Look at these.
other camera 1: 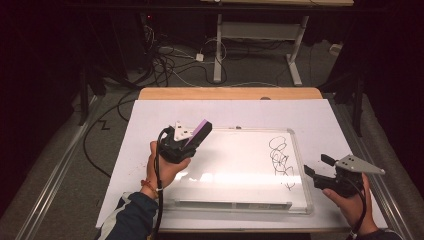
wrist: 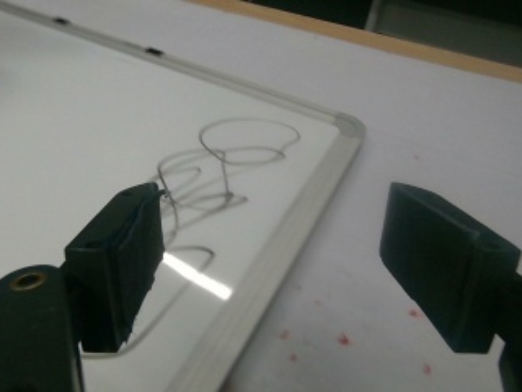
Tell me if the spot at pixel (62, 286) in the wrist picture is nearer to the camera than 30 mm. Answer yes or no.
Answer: No
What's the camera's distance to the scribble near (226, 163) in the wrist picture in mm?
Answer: 228 mm
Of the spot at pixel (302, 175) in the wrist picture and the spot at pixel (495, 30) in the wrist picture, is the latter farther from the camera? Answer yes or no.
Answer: Yes
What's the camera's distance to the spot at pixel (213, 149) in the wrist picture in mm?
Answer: 238 mm
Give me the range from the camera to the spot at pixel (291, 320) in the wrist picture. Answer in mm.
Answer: 164 mm
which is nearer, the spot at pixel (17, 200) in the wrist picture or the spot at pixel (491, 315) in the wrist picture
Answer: The spot at pixel (491, 315) in the wrist picture
